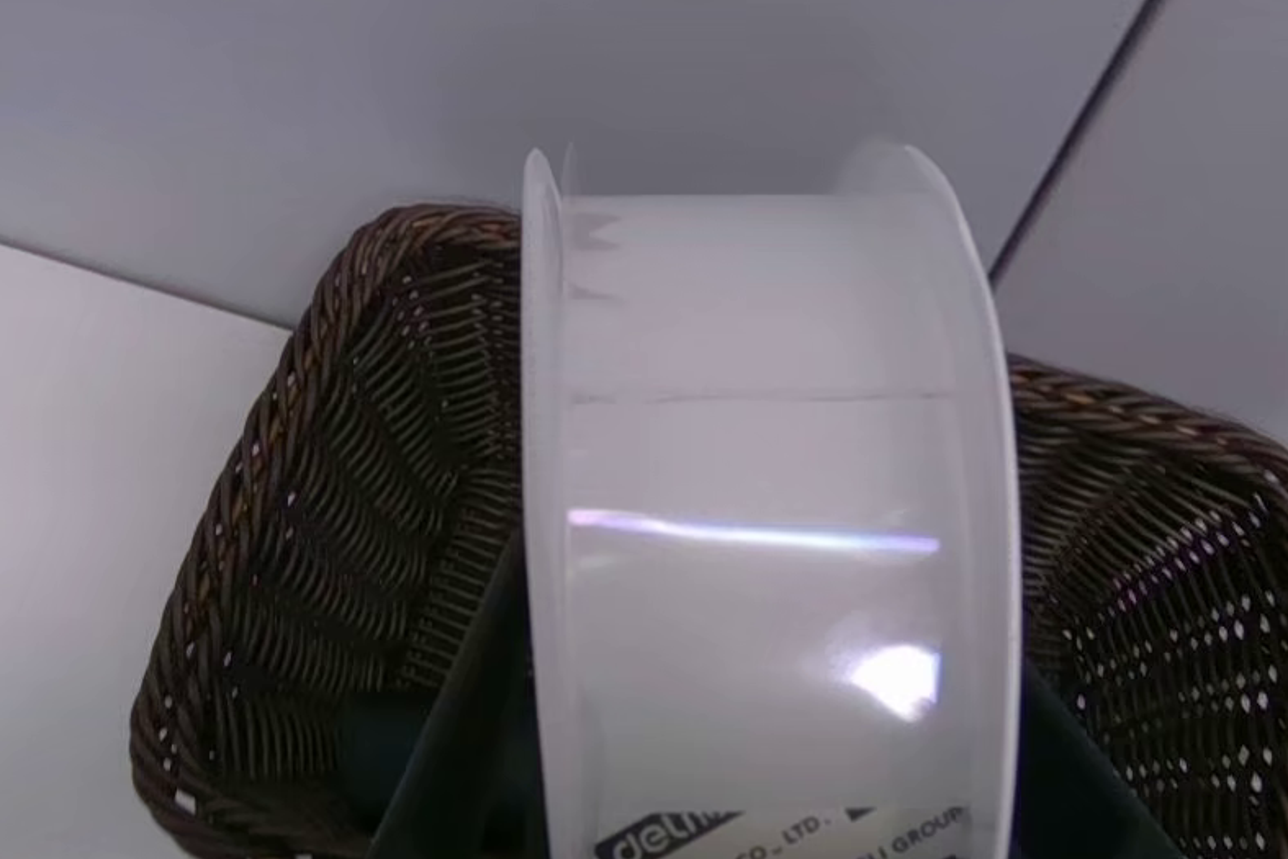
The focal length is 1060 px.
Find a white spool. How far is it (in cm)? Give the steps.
Location: (768, 408)
Endpoints: (534, 642), (1019, 633)
Apparent size = sqrt((1019 - 534)^2 + (642 - 633)^2) = 485 px
Actual size ≈ 3.5 cm
Distance from the camera = focal length * actual size / apparent size = 1060 * 3.5 / 485 = 7.6 cm
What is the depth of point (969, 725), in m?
0.075
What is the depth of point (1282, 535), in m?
0.299
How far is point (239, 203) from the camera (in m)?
0.364
